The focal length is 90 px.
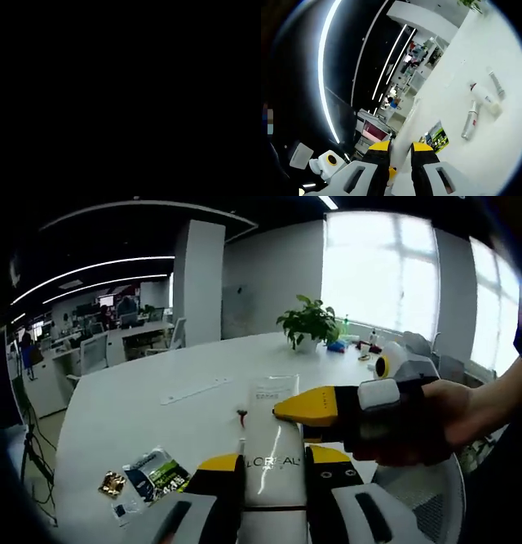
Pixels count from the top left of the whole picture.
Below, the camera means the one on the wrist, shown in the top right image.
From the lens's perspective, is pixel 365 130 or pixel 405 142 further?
pixel 365 130

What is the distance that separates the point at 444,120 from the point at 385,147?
35.3 cm

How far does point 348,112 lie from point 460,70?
80.0cm

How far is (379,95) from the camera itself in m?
5.901

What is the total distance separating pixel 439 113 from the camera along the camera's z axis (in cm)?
42.1

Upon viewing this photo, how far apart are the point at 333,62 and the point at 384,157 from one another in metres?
2.628

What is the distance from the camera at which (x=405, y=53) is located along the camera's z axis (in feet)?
17.747

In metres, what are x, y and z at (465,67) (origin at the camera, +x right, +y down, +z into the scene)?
(0.371, -0.184, 0.328)

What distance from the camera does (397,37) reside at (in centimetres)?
381.7

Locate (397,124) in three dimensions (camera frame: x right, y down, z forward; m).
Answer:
(0.001, 1.066, 3.943)

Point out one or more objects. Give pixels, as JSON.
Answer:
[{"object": "white bottle", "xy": [483, 98]}]

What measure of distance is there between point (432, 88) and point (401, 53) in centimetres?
566.3

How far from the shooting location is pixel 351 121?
0.617m

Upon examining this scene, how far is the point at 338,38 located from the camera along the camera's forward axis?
4.348ft

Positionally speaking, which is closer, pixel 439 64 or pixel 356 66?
pixel 439 64

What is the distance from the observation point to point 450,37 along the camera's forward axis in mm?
1727

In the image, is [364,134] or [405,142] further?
[364,134]

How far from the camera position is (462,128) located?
22.3 centimetres
